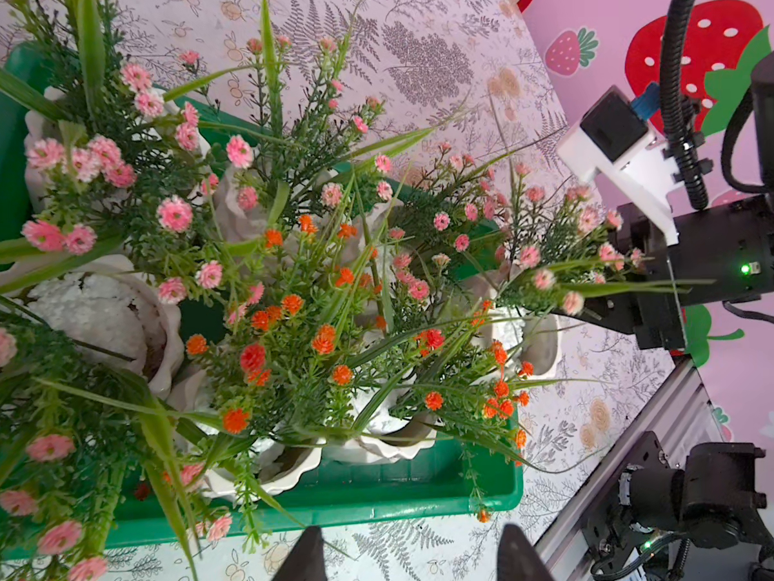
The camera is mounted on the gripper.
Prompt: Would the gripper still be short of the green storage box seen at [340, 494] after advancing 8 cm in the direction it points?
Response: Yep

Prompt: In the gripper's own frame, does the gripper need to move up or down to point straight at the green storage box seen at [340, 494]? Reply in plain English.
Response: For pointing at the green storage box seen at [340, 494], the required vertical shift in the gripper's frame is down.

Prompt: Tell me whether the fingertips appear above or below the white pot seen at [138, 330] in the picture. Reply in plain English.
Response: In the picture, the fingertips are below the white pot seen at [138, 330].

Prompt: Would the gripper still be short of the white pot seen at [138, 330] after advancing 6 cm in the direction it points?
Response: Yep

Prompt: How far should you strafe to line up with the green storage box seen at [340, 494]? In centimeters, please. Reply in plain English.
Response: The side offset from the fingertips to the green storage box seen at [340, 494] works out to 6 cm left.

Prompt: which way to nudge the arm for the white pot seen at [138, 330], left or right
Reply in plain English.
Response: The lateral correction needed for the white pot seen at [138, 330] is to the left.

